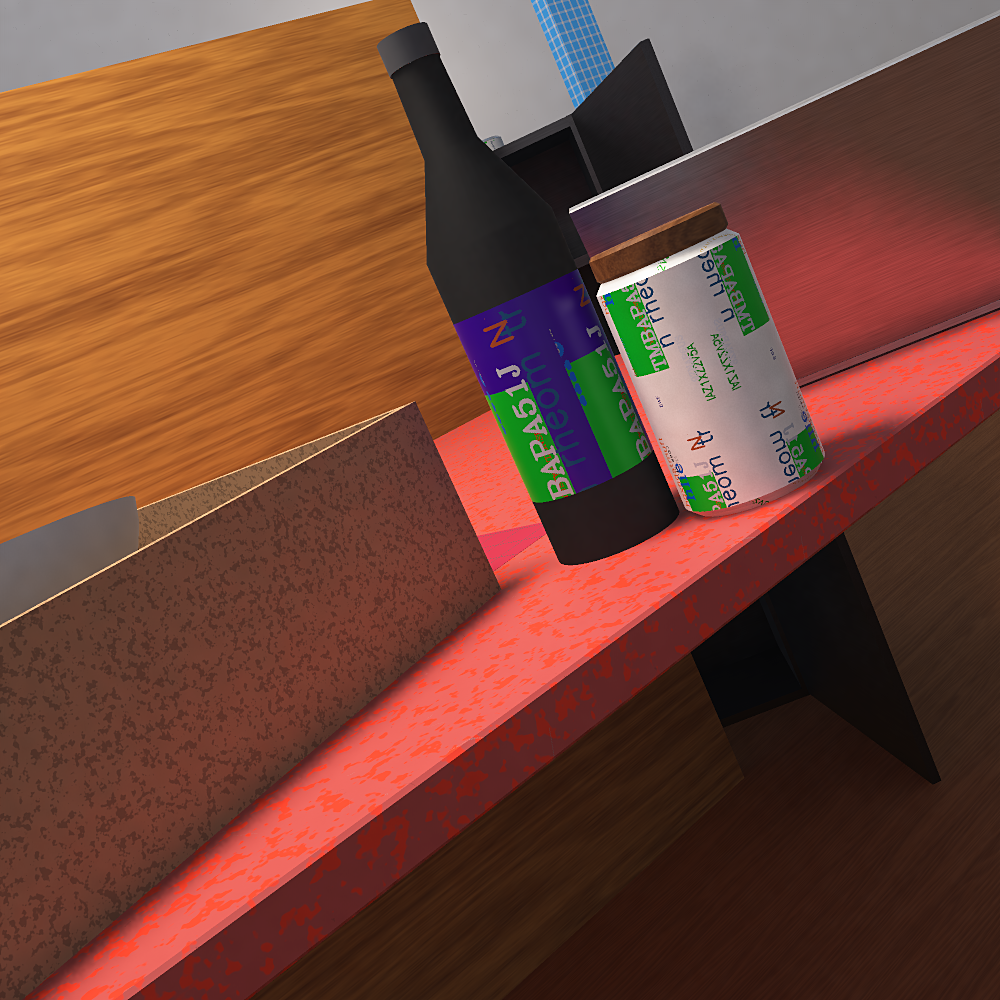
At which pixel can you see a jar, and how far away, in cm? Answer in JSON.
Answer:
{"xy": [708, 364], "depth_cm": 56.9}

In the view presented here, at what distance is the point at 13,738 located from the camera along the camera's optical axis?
0.418m

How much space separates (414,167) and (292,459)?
100.8 centimetres

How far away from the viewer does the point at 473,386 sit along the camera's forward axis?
5.303 feet

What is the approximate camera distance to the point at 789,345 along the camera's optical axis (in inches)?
32.02

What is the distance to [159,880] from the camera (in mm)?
450

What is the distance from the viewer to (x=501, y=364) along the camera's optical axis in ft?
1.987

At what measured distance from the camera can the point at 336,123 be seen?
1531 mm

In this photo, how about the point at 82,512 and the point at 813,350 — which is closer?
the point at 82,512

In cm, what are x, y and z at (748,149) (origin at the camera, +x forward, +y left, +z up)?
(73.6, -16.3, 23.0)

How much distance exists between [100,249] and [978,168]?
0.997 meters

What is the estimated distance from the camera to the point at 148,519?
0.791 metres

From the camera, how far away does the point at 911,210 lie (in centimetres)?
75.6

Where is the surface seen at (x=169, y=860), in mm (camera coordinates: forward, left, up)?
(456, 134, -146)

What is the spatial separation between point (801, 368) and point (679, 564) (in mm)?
327

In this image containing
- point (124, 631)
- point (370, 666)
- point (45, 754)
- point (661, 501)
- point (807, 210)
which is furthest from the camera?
point (807, 210)

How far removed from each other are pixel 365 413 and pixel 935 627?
117.6cm

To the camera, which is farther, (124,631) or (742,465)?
(742,465)

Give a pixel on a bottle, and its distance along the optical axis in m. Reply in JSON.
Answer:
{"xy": [528, 326], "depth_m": 0.595}
